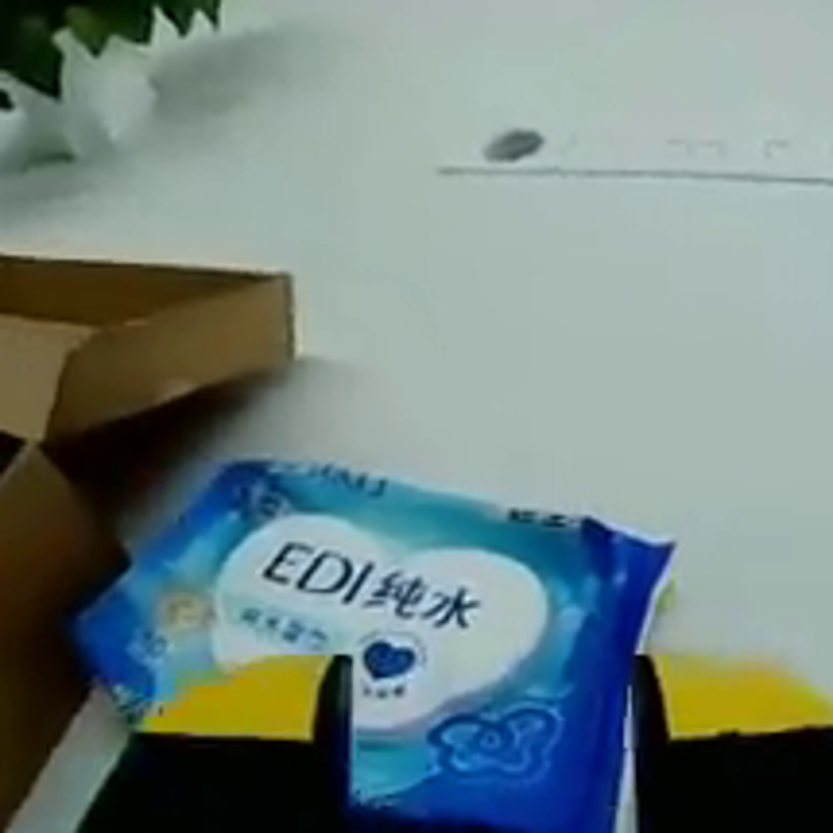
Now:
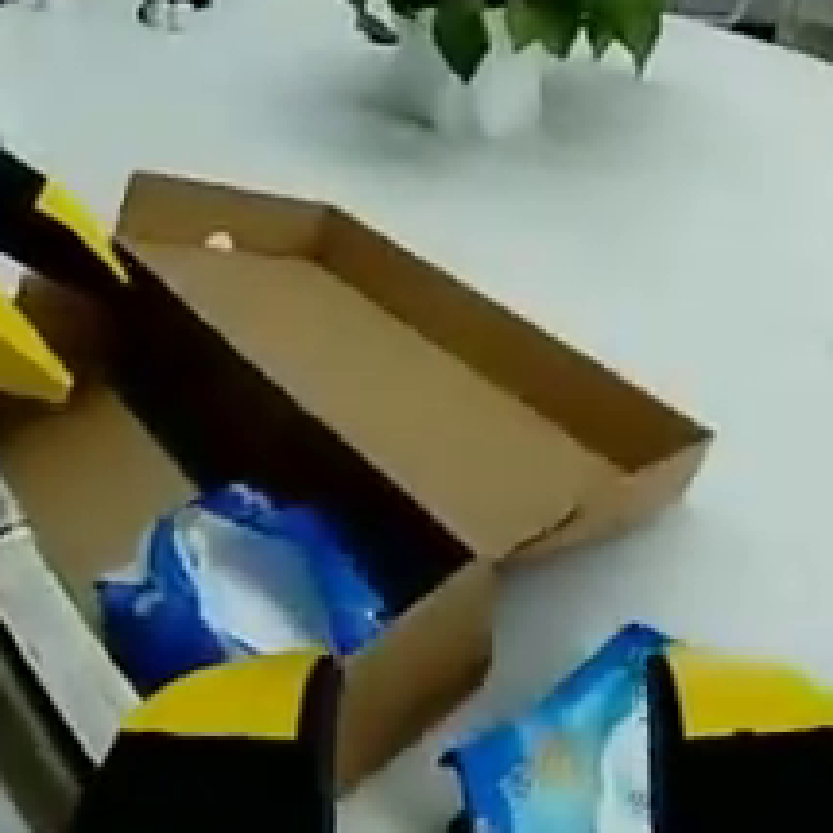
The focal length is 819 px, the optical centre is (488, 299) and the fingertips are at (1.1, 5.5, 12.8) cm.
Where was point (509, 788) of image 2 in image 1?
[141, 650]
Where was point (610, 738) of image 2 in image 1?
[220, 574]
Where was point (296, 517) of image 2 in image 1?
out of view
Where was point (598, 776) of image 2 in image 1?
[212, 608]
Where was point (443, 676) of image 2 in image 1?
[70, 573]
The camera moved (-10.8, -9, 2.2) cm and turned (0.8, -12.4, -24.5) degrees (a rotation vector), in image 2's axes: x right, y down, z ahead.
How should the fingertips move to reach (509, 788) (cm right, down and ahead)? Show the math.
Same point in image 1: (141, 650)
Lens distortion: too large to triangulate
Depth ≈ 23.2 cm
Right of the camera ≈ 0.7 cm
Down from the camera ≈ 15.9 cm
From the fingertips = (right, down, depth) − fingertips = (0.7, 15.9, 23.2) − (1.1, 5.5, 12.8) = (-0.4, 10.4, 10.4) cm
Between the fingers? no
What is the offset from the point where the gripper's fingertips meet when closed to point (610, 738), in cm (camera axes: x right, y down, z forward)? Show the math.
Same point in image 1: (220, 574)
Lens distortion: too large to triangulate
Depth ≈ 24.9 cm
Right of the camera ≈ 4.2 cm
Down from the camera ≈ 15.0 cm
From the fingertips = (right, down, depth) − fingertips = (4.2, 15.0, 24.9) − (1.1, 5.5, 12.8) = (3.1, 9.5, 12.1) cm
Between the fingers? no
